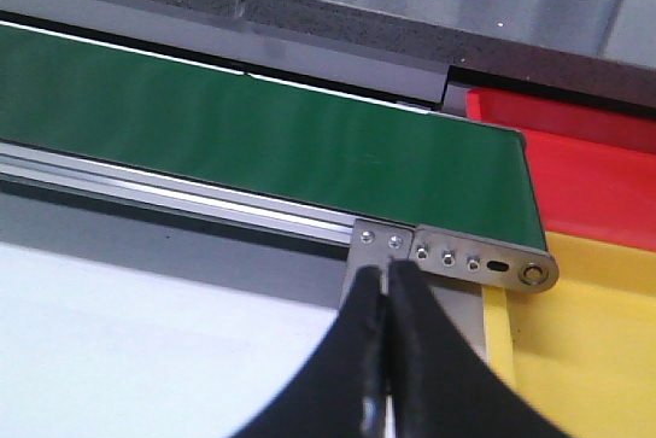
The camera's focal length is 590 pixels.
1. Tool tip moves 12 centimetres along its heading. Still short of the yellow tray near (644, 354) afterwards? Write 1 for yes and 0 for no.
1
2. Tool tip moves 20 centimetres along its heading. Still short of the green conveyor belt afterwards? Write 1 for yes and 0 for no.
1
3. how far left right up down to get on the yellow tray
Give it in centimeters. Reply in plain English.
Lining the jaws up with the yellow tray requires a translation of 15 centimetres to the right and 17 centimetres down.
4. how much left or right till im lined up with the green conveyor belt
Give it in centimeters. Reply in plain English.
Measured sideways from the fingers, the position of the green conveyor belt is 20 centimetres to the left.
